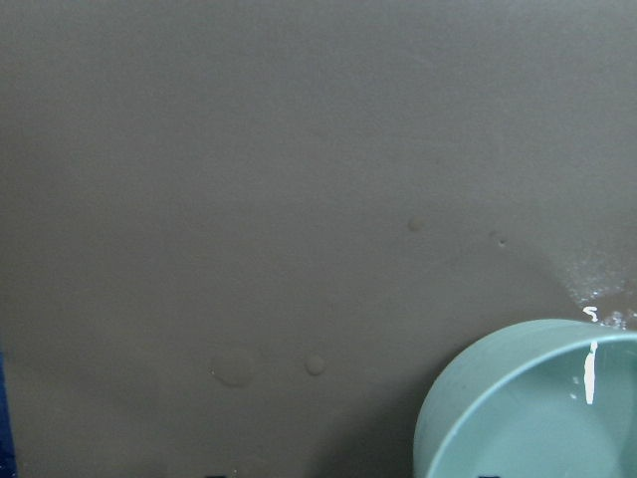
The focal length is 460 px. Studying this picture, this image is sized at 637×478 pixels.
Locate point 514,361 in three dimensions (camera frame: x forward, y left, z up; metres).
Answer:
(0.144, -0.061, -0.037)

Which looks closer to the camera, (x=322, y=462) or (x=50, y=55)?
(x=50, y=55)

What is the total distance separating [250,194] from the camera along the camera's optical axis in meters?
0.16

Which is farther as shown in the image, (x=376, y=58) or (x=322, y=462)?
(x=322, y=462)

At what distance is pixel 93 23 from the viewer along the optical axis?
14.9 cm

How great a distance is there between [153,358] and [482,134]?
0.469ft

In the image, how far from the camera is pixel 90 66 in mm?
151

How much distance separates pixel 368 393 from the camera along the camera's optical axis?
17.7 centimetres

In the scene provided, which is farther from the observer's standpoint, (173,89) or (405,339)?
(405,339)

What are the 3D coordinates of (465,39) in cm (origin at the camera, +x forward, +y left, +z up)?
(15.8, -5.0, 6.9)

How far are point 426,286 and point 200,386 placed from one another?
92 millimetres

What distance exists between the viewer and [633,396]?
0.17 meters

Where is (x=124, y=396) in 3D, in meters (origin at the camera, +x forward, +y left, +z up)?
(0.171, 0.072, -0.057)

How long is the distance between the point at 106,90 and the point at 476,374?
153mm

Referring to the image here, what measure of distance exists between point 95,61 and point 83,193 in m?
0.04

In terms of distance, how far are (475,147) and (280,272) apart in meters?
0.08

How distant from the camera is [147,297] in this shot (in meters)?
0.17

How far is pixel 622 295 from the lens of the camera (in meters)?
0.18

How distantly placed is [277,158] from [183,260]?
49 millimetres

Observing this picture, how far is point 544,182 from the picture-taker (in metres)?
0.17

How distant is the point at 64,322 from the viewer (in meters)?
0.17
